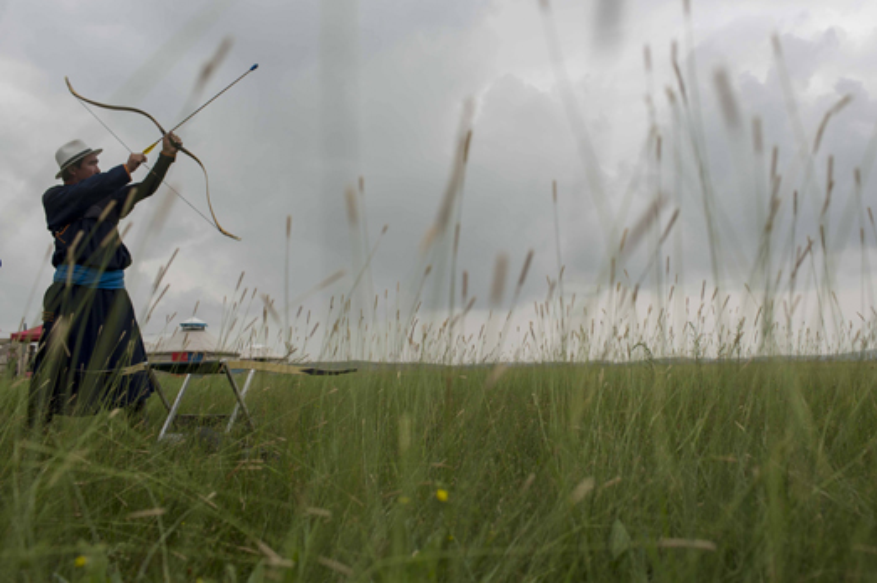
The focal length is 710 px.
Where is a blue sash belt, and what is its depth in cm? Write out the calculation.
Location: (91, 277)
Opposite edges: (56, 273), (124, 280)
Span in the image = √((124 − 56)² + (280 − 273)²) = 68 px
True span ≈ 44.0 cm
Distance from the camera = focal length × true span / span in the image = 710 × 44.0 / 68 = 459.4 cm
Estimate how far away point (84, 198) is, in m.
4.518
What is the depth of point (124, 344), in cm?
469.2
